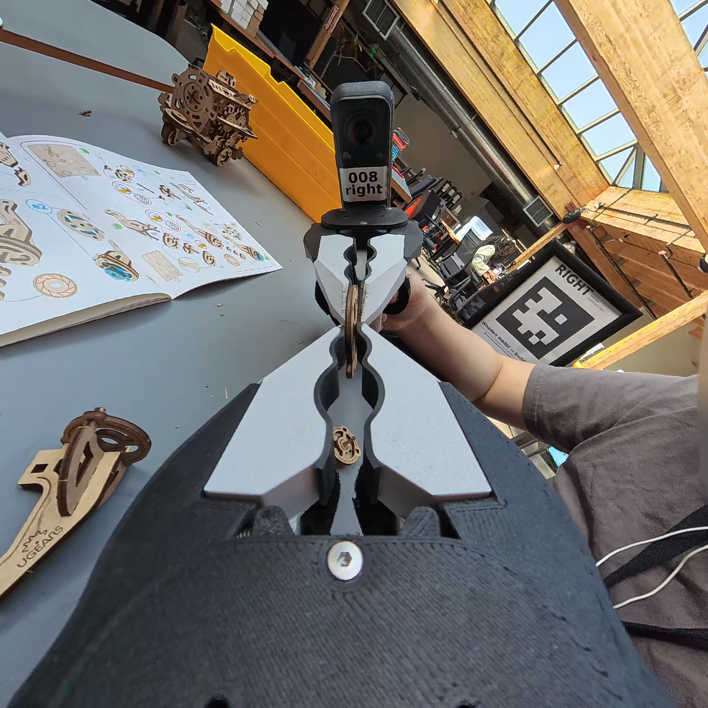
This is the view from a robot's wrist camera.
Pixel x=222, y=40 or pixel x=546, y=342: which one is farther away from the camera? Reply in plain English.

Farther: pixel x=546, y=342

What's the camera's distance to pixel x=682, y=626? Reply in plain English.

Its depth is about 22.0 centimetres.

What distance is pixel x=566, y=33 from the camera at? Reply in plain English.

Roughly 443.4 centimetres from the viewpoint.

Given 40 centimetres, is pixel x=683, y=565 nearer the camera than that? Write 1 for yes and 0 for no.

1

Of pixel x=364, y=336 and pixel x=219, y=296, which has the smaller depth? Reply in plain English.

Pixel x=364, y=336 is closest.

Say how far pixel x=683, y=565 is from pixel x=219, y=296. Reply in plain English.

roughly 42.7 centimetres

